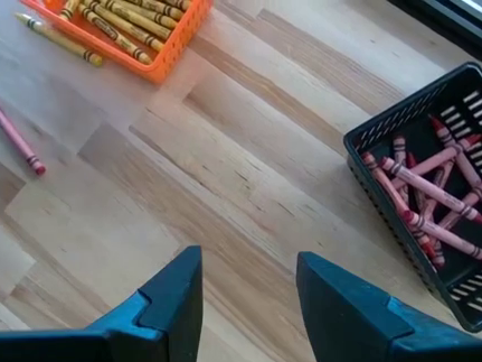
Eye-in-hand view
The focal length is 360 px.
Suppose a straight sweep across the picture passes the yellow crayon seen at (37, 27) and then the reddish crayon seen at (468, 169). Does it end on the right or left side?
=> right
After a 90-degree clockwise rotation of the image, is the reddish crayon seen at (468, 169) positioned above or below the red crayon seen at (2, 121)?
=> below
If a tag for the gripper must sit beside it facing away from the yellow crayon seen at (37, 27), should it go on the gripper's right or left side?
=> right
